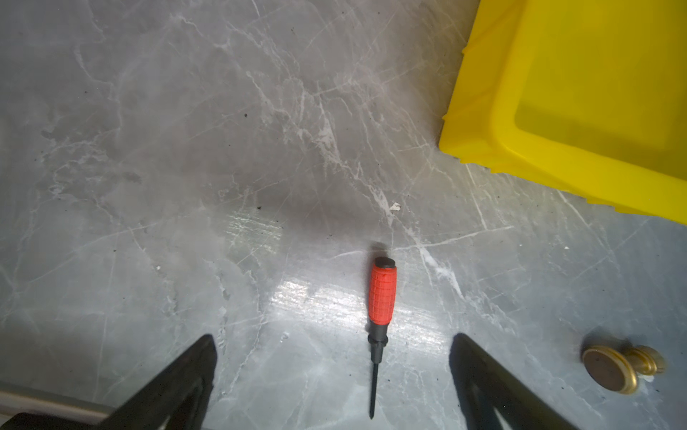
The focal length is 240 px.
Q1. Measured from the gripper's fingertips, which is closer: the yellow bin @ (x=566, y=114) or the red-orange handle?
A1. the red-orange handle

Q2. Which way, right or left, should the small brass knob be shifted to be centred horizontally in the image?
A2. left

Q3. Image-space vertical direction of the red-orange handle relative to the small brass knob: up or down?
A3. up

